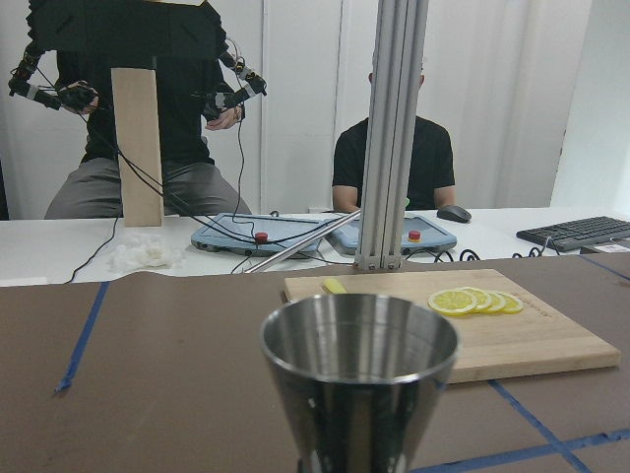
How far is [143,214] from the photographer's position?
1.20 metres

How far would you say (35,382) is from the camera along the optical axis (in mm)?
420

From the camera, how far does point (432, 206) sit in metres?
1.78

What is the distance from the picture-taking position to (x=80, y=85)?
1368 millimetres

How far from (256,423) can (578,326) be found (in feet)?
1.30

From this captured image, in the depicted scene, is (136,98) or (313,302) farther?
(136,98)

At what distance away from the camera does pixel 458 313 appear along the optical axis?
546 millimetres

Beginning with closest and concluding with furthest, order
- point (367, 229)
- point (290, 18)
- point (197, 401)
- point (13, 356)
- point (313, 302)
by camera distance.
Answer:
point (313, 302)
point (197, 401)
point (13, 356)
point (367, 229)
point (290, 18)

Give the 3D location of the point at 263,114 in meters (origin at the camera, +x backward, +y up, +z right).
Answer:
(-2.472, 0.671, -0.282)

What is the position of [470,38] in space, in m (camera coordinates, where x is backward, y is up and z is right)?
(-2.677, 1.171, 0.904)

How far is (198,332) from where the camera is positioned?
518mm

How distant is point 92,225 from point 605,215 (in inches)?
63.72

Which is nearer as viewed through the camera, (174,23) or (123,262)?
(123,262)

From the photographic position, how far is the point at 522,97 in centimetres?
250.2

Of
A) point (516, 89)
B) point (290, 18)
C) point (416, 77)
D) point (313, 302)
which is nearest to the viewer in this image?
point (313, 302)

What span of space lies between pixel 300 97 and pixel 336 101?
203mm

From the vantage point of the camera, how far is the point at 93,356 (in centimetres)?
46.5

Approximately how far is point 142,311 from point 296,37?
217.3 cm

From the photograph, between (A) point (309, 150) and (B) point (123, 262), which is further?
(A) point (309, 150)

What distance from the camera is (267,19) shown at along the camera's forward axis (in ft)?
7.66

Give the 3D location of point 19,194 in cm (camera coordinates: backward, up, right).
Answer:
(-223.1, 21.7, -144.9)

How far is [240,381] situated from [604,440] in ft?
1.05

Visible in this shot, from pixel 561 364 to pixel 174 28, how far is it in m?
1.06
